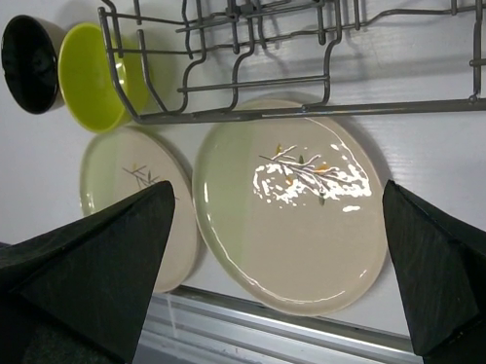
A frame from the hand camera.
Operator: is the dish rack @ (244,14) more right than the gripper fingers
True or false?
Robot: false
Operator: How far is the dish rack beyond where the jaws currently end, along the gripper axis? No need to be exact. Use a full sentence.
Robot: In the pointing direction, the distance still to close between the jaws and the dish rack is 23 centimetres.
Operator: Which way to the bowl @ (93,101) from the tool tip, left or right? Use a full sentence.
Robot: In the photo, the bowl @ (93,101) is found to the left of the gripper.
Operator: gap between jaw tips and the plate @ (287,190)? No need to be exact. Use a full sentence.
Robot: The separation between the fingertips and the plate @ (287,190) measures 21 centimetres.
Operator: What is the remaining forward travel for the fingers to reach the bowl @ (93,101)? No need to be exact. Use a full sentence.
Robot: To be level with the bowl @ (93,101), the gripper must still advance 23 centimetres.
